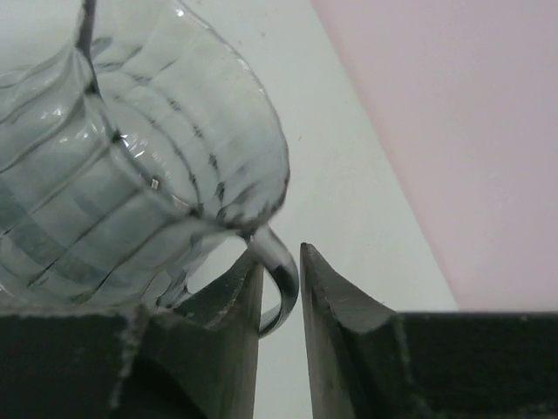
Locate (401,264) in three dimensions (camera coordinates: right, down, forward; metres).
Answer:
(0.169, 0.074, 0.484)

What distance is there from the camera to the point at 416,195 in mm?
595

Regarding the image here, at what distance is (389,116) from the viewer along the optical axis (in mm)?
542

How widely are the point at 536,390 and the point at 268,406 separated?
0.22 m

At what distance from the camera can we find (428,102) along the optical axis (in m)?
0.51

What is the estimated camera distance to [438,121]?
52.1 centimetres

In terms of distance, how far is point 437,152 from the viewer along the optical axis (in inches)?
21.44

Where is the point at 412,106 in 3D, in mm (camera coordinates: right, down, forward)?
(200, -161, 523)

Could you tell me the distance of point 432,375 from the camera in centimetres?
3.7

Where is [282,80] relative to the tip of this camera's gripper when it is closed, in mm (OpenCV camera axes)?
(0, -151, 201)

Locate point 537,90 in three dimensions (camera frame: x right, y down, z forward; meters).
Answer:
(0.344, -0.164, 0.455)

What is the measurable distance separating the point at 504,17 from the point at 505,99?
0.10 m

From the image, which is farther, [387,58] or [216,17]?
[387,58]

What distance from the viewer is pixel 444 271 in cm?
65.8

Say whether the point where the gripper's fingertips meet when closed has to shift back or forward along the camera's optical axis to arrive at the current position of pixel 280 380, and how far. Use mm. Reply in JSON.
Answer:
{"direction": "forward", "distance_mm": 80}

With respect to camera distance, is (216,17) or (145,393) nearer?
(145,393)

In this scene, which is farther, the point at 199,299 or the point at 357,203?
the point at 357,203

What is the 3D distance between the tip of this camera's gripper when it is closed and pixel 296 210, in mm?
156

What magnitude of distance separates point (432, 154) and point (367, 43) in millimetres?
202

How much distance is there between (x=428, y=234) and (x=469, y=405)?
647mm

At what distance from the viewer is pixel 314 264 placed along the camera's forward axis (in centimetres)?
11.4

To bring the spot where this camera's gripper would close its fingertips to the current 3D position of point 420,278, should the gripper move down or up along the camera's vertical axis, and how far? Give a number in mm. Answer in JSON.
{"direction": "down", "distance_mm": 89}

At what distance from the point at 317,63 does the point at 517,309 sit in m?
0.59

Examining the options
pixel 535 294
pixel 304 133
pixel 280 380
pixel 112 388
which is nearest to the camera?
pixel 112 388

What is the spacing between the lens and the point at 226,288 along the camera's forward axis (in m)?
0.10

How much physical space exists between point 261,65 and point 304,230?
16.4cm

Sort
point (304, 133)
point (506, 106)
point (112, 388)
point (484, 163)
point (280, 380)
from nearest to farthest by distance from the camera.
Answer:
point (112, 388) → point (280, 380) → point (304, 133) → point (506, 106) → point (484, 163)
